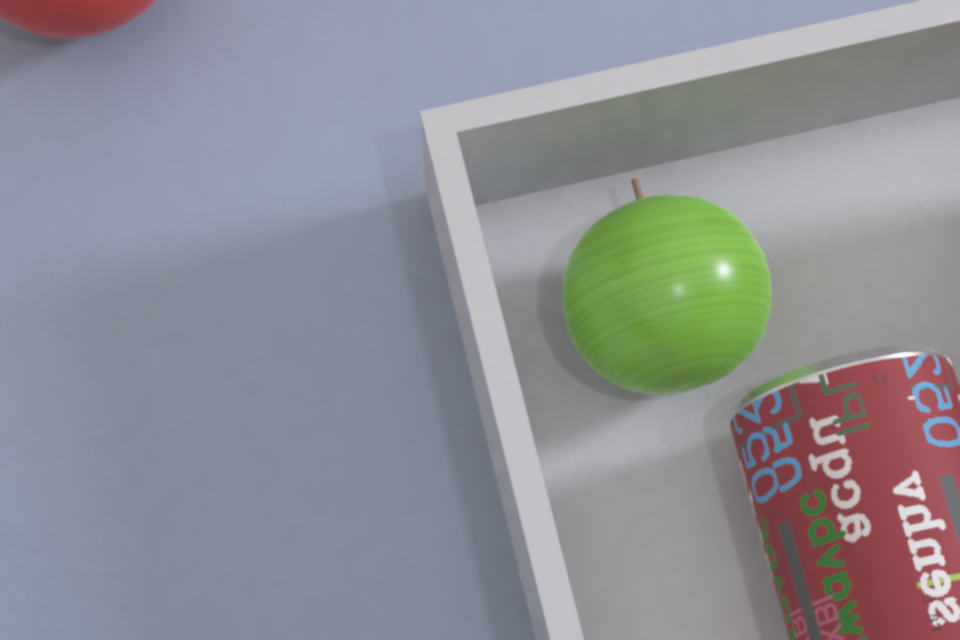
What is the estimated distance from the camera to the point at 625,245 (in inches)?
28.08

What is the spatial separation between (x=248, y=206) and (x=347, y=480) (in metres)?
0.106

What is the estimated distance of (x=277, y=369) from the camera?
77.2 centimetres

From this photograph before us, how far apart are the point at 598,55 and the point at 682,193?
0.201 feet

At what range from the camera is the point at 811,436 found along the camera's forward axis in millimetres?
690

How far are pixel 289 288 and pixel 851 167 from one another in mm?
202

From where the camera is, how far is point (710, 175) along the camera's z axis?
0.789 meters

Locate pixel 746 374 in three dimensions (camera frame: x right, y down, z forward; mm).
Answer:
(91, 19, 767)

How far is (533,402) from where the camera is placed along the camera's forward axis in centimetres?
76.5

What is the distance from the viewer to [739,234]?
72.2 centimetres

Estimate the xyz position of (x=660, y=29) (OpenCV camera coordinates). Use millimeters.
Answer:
(65, -105, 809)

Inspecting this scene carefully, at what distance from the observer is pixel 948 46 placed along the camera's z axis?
2.452 feet

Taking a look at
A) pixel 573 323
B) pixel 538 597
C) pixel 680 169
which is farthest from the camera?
pixel 680 169

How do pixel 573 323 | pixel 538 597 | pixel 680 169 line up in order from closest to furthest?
pixel 538 597 → pixel 573 323 → pixel 680 169

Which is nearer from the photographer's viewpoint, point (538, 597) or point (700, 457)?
point (538, 597)

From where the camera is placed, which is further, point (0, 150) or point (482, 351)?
point (0, 150)

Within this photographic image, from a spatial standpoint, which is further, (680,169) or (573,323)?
(680,169)

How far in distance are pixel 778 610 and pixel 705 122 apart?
0.166 meters

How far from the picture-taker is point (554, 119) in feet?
2.383

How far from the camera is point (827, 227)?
2.569 ft

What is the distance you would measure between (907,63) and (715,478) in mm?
154

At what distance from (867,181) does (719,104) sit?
0.239ft

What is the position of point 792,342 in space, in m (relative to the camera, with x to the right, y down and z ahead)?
(0.108, 0.008, 0.771)
